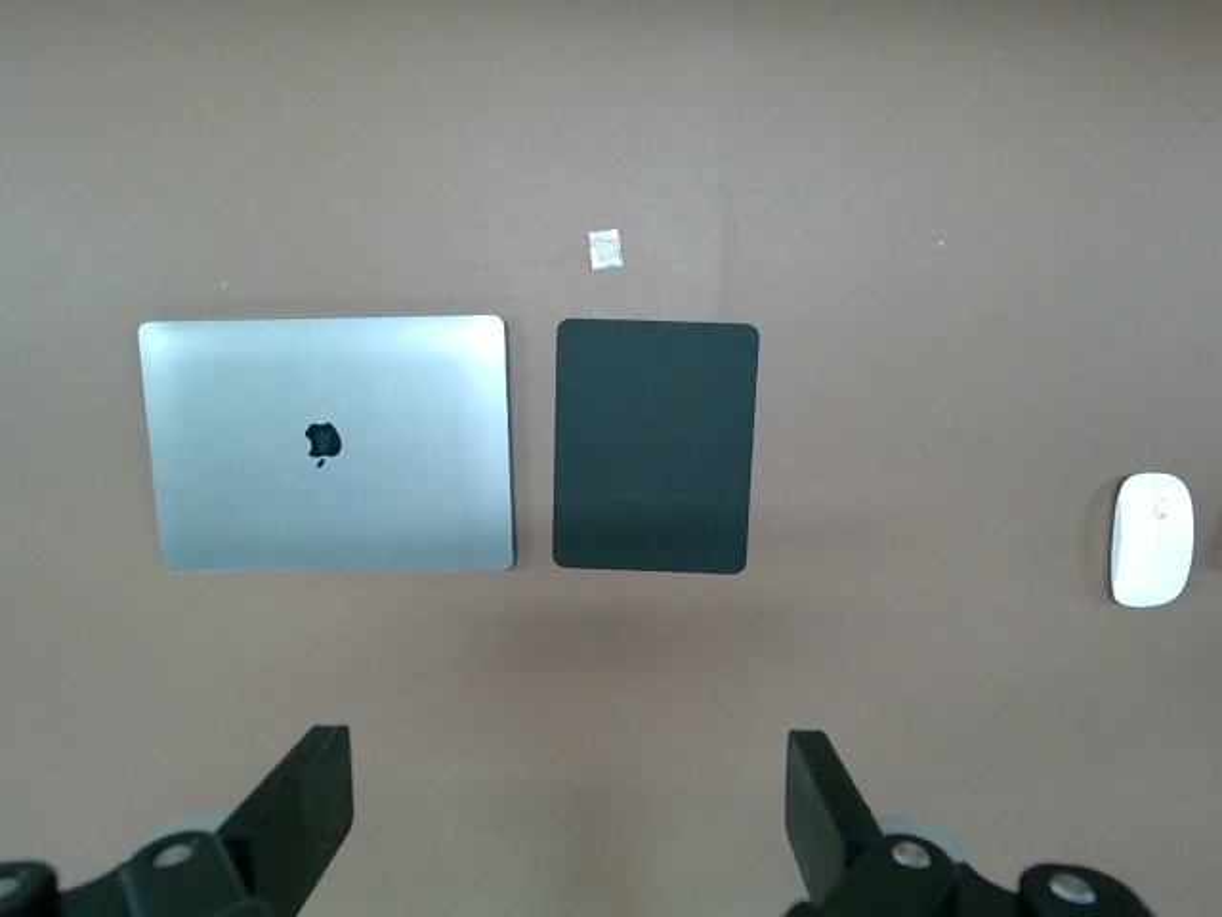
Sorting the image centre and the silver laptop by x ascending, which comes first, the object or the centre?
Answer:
the object
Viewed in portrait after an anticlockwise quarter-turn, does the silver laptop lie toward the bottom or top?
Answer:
bottom
